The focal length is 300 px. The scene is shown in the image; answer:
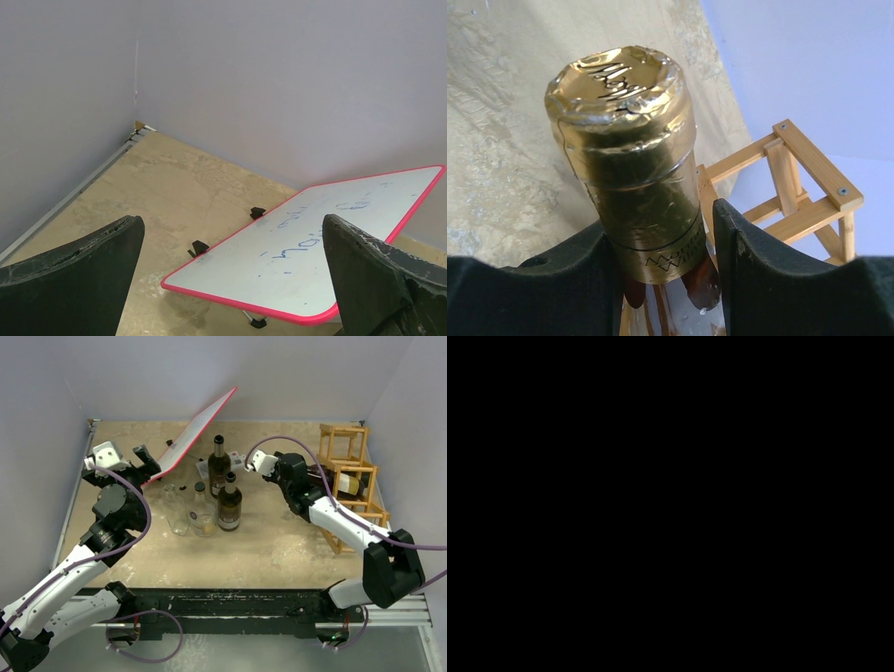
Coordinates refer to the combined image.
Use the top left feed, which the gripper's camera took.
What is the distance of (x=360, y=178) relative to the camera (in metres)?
0.601

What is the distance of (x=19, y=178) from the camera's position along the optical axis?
1.630 ft

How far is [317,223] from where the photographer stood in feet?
1.431

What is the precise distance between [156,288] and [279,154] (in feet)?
1.243

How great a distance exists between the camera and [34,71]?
44.6 cm

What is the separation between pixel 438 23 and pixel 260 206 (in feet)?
1.476

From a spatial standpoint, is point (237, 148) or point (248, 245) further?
point (237, 148)

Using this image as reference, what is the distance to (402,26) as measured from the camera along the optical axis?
17.84 inches

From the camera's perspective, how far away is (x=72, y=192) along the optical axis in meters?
0.607

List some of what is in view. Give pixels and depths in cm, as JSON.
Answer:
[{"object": "board", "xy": [309, 245], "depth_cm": 37.1}]

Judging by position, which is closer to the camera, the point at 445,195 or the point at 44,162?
the point at 44,162

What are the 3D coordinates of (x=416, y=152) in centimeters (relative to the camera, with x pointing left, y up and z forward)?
(-38.0, 3.1, 55.8)

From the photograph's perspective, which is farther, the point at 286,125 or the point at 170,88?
the point at 170,88

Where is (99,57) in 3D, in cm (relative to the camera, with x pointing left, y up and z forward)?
(22.4, 20.0, 56.4)

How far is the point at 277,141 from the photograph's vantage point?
662 millimetres

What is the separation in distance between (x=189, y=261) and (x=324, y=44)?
445 mm

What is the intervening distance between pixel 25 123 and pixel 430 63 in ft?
2.103

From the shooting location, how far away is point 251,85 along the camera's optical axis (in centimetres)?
60.9
